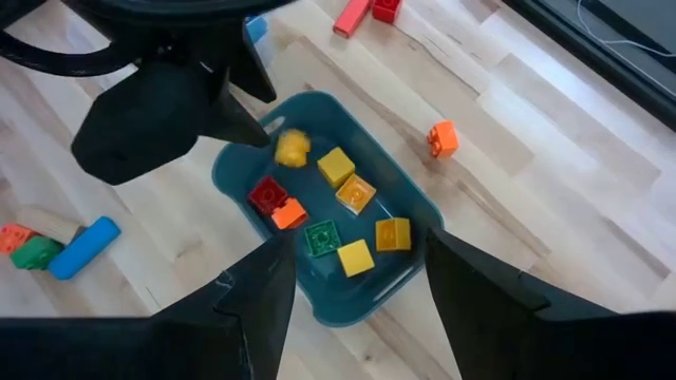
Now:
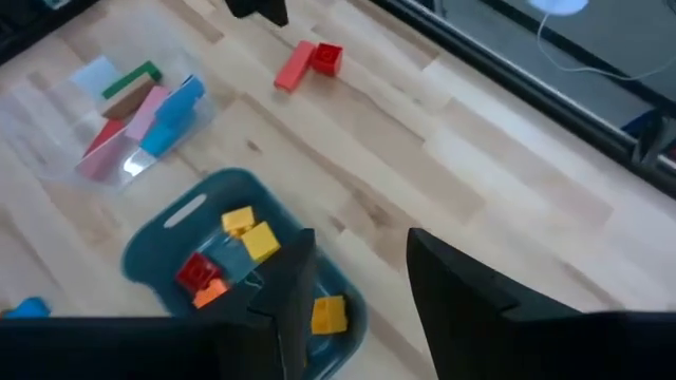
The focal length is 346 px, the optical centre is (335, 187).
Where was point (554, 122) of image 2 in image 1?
[609, 84]
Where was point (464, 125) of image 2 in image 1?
[519, 81]
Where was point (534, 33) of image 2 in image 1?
[575, 0]
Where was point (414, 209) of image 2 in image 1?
[466, 160]
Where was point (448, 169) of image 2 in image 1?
[500, 123]
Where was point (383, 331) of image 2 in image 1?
hidden
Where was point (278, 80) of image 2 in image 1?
[337, 24]
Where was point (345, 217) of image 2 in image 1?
[399, 162]
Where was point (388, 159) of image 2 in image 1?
[442, 110]
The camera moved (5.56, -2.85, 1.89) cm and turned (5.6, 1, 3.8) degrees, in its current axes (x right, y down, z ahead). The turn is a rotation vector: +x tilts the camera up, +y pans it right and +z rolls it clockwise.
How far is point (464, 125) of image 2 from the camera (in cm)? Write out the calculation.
Same point in image 1: (519, 81)
Lens distortion: small
With the camera's turn undone = (519, 81) rotated by (-5.6, -1, -3.8) degrees = (501, 107)
Disparity in x = 501 - 464 = 37 px
Pixels from centre = 501 - 335 = 166 px
Depth = (focal length * move right - pixels from centre * move ahead) / disparity = (346 * 5.56 - 166 * 1.89) / 37 = (1923.76 - 313.74) / 37 = 1610.02 / 37 = 43.5 cm
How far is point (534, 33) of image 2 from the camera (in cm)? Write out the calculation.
Same point in image 1: (575, 0)
Lens distortion: small
With the camera's turn undone = (575, 0) rotated by (-5.6, -1, -3.8) degrees = (544, 29)
Disparity in x = 544 - 534 = 10 px
Pixels from centre = 544 - 335 = 209 px
Depth = (focal length * move right - pixels from centre * move ahead) / disparity = (346 * 5.56 - 209 * 1.89) / 10 = (1923.76 - 395.01) / 10 = 1528.75 / 10 = 152.9 cm
